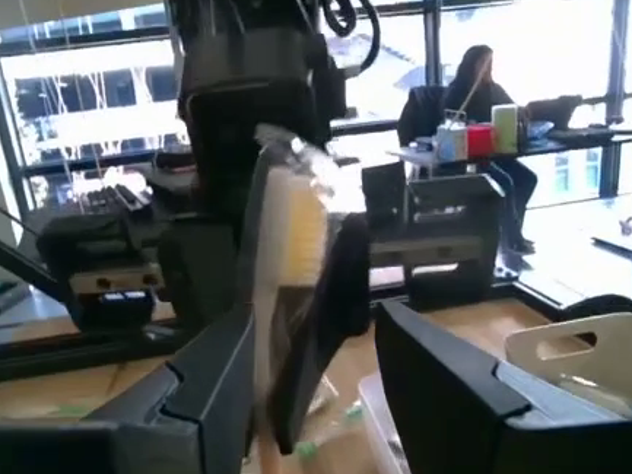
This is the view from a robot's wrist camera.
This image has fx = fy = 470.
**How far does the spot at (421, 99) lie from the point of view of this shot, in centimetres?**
293.2

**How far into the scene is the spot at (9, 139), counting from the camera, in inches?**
121.6

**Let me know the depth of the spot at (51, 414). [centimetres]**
47.7

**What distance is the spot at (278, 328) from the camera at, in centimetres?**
12.6

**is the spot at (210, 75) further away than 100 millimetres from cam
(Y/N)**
Y

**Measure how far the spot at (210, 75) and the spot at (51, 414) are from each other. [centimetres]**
46.1

